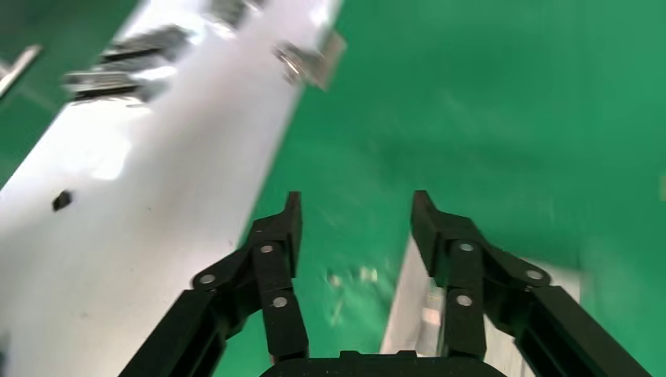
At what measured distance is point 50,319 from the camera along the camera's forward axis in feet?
1.158

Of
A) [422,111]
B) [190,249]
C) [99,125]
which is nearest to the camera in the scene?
[422,111]

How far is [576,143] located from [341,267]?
0.642ft

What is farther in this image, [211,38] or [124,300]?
[211,38]

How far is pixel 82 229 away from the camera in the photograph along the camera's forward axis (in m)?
0.405

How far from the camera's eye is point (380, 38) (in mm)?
343

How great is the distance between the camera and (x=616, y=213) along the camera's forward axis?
0.726ft

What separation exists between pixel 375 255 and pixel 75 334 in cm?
32.2

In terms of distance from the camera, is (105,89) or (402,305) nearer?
(402,305)

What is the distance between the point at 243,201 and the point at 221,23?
0.345m

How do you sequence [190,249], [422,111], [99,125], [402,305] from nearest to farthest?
[402,305] → [422,111] → [190,249] → [99,125]

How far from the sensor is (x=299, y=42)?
1.678 feet

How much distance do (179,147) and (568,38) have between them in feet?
1.461

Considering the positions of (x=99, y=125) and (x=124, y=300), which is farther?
(x=99, y=125)

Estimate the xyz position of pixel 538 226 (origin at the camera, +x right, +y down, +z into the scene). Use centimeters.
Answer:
(13.5, 2.2, 22.4)

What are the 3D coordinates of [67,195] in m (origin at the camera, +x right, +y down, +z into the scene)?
(-0.343, 0.004, 0.436)

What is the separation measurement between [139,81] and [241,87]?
0.179 metres

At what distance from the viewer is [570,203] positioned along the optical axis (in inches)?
8.98

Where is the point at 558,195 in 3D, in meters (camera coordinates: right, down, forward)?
(0.153, 0.002, 0.232)

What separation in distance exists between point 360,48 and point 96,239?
36.6 cm

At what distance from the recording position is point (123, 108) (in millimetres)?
503

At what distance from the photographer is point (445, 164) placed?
258mm

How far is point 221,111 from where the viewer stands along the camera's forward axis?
0.465m
